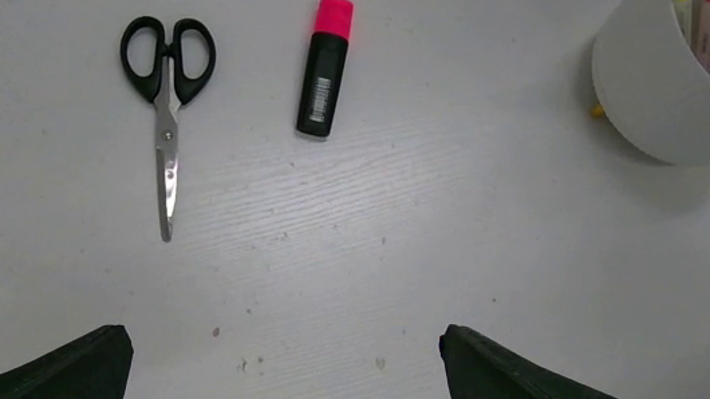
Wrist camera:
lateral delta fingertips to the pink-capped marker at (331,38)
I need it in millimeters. right by 25 millimeters
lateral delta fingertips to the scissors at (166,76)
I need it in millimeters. left by 88 millimeters
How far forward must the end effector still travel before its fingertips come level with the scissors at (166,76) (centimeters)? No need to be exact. 25 centimeters
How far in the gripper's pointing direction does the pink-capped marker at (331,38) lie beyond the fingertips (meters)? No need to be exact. 0.28 meters
